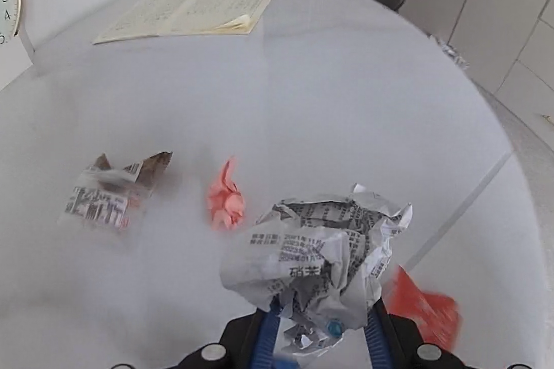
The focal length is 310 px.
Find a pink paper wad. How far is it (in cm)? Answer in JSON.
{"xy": [226, 202], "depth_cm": 23.3}
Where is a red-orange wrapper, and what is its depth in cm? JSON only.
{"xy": [420, 305], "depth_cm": 20.7}
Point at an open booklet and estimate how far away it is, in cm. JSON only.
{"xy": [194, 14], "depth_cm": 40.4}
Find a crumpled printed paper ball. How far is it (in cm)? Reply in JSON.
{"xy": [320, 257], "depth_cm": 9.1}
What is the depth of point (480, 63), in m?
1.450
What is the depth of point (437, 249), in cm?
25.8
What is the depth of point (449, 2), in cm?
132.1
